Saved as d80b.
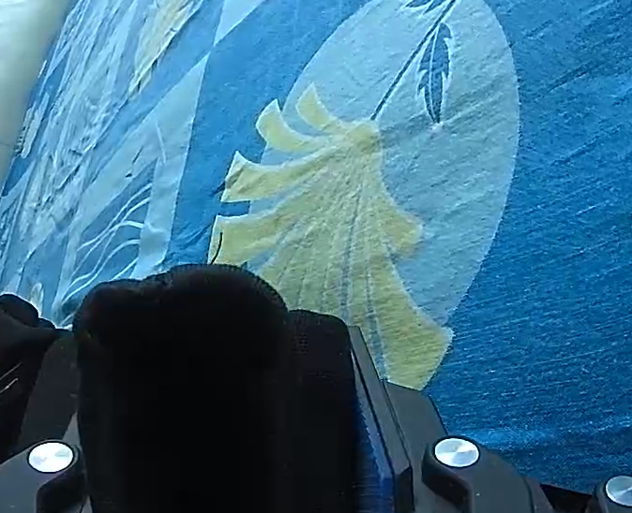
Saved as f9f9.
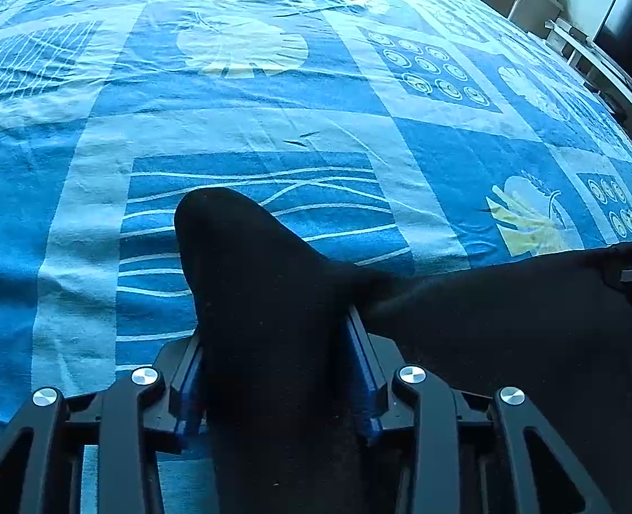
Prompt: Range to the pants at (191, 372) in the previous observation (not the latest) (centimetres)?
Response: It's roughly 7.5 cm from the lens.

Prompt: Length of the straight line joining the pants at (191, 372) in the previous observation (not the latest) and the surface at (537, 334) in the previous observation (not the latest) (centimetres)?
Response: About 6.1 cm.

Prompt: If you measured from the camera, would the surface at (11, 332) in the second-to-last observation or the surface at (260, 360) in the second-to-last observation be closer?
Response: The surface at (260, 360) in the second-to-last observation, I think.

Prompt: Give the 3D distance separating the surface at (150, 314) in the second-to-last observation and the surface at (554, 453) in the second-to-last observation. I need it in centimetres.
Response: Straight line: 7.0 cm.

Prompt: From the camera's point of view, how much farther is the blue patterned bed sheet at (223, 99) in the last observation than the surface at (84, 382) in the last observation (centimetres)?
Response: Close to 11.0 cm.

